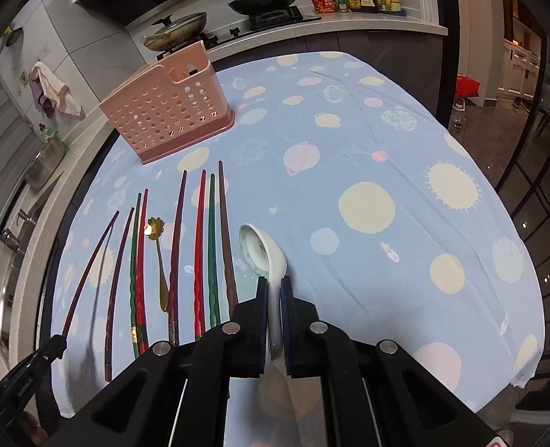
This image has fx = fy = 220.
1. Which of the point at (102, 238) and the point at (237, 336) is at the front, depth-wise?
The point at (237, 336).
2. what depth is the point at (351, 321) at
143 mm.
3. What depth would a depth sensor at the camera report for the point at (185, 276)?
199 mm.
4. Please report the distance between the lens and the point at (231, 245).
204 mm.
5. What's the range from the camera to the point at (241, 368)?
62 mm.
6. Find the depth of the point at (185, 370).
62 mm.
